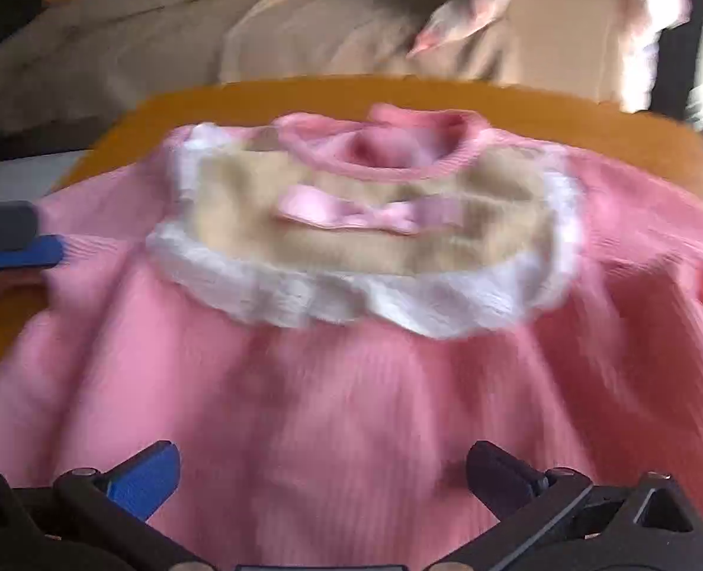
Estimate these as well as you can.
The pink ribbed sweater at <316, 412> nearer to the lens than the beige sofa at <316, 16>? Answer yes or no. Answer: yes
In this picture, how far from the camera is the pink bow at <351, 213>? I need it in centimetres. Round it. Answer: 22 centimetres
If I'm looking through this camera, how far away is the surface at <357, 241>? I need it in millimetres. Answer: 206 millimetres
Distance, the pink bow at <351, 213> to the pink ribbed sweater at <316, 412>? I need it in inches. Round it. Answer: 4 inches
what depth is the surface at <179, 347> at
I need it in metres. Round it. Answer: 0.19 metres
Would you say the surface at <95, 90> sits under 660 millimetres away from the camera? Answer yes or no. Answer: no
